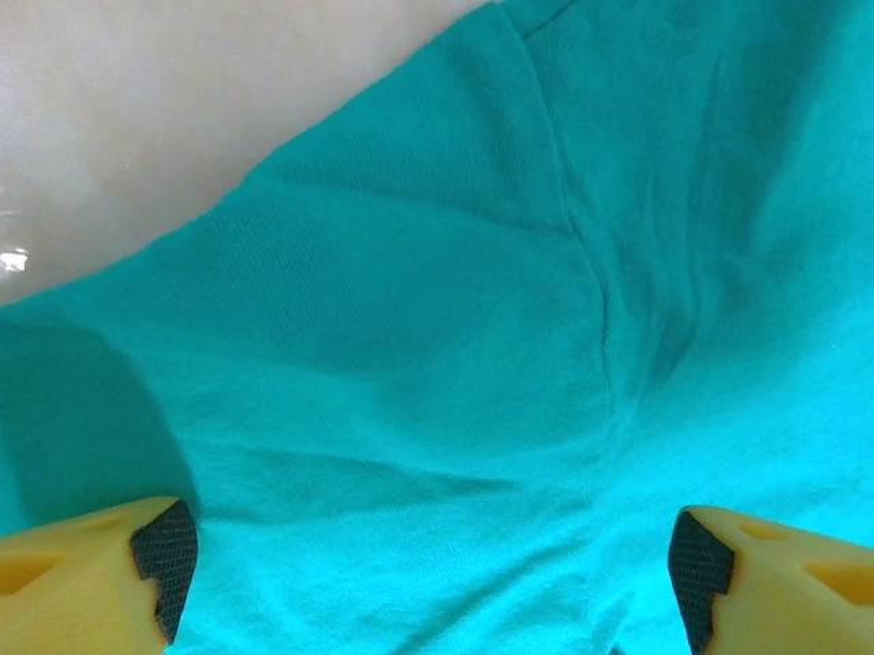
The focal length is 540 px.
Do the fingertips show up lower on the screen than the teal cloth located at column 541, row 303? Yes
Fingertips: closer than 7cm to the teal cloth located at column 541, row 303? Yes
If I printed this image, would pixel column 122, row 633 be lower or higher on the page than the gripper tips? Lower
